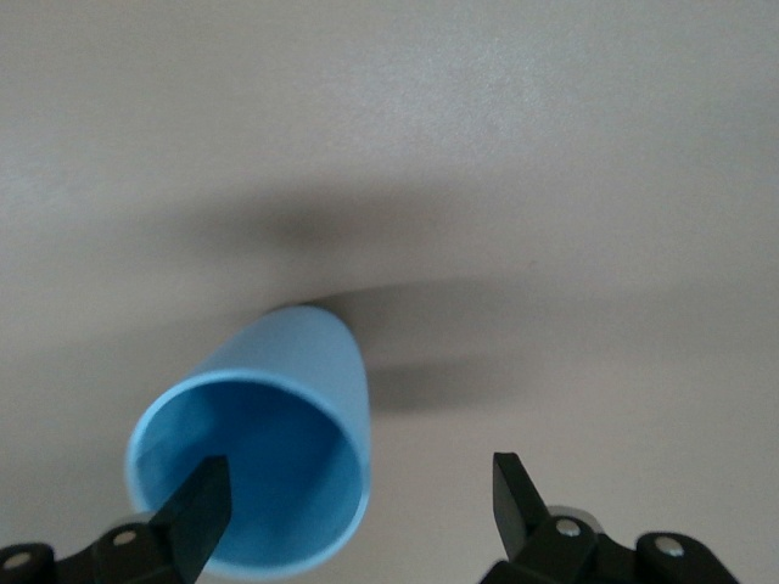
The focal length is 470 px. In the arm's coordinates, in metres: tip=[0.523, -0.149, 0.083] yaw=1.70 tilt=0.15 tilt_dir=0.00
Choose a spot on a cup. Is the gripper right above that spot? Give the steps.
Cup: at (276, 402)
Spot straight below the gripper: (361, 465)
Gap right in the image ~ -0.051 m
Gap up in the image ~ -0.017 m (measured in the arm's xy plane; from this camera angle, the point appears above the landing spot)
Image right, in the arm's axes = (cos(yaw), sin(yaw)) = (cos(1.70), sin(1.70)) = (-0.129, 0.992)
Image up, in the arm's axes = (-sin(yaw), cos(yaw)) = (-0.992, -0.129)
Move = gap right * image right + gap up * image up = -0.051 * (-0.129, 0.992) + (-0.017) * (-0.992, -0.129) = (0.023, -0.048) m
Goal = tip + move = (0.523, -0.149) + (0.023, -0.048) = (0.546, -0.197) m
Length of the move = sqrt(0.023**2 + (-0.048)**2) = 0.053 m
Lined up (within 0.02 m)? 0.053 >= 0.02, so no
